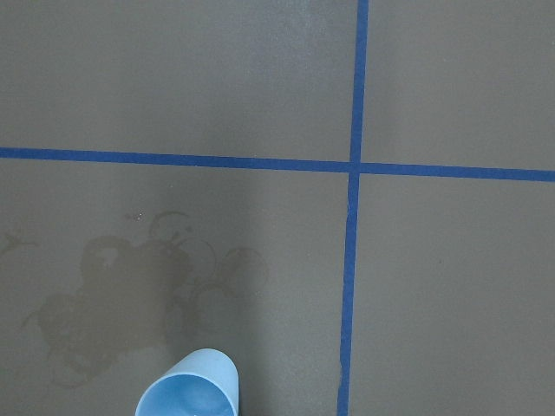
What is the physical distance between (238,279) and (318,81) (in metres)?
0.199

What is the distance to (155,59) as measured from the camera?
1.230ft

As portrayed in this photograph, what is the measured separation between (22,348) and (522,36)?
21.73 inches

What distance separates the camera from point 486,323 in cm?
36.8

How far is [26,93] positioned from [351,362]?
0.398 m

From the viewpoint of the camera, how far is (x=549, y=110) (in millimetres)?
366

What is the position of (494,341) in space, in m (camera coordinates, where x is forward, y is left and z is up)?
(0.368, -0.200, -0.125)

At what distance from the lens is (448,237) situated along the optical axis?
36.9cm

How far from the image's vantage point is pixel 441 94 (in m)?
0.368

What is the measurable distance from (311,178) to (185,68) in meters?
0.157

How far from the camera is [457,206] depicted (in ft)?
1.208

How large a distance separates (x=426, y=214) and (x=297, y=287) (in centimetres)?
13.6

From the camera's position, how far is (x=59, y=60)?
0.377m

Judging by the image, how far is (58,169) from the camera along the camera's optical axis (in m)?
0.378

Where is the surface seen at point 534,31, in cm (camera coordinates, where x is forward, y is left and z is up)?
(36.5, -23.6, 16.1)

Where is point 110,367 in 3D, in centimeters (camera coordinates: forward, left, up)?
(37.7, 15.8, -15.3)

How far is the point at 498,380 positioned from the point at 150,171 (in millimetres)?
377

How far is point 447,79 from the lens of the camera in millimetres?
368
